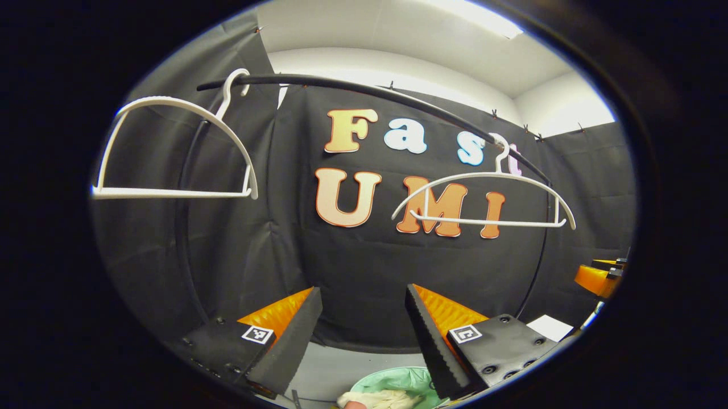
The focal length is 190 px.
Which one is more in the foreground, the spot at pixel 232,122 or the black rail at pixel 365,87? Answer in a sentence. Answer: Comparing how far the spot at pixel 232,122 and the black rail at pixel 365,87 are from the camera, the nearer is the black rail at pixel 365,87.
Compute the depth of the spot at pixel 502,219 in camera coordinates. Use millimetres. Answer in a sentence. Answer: The spot at pixel 502,219 has a depth from the camera of 763 mm.
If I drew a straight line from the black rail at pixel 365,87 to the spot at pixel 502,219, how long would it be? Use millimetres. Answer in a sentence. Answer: The segment joining the black rail at pixel 365,87 and the spot at pixel 502,219 has a length of 964 mm.
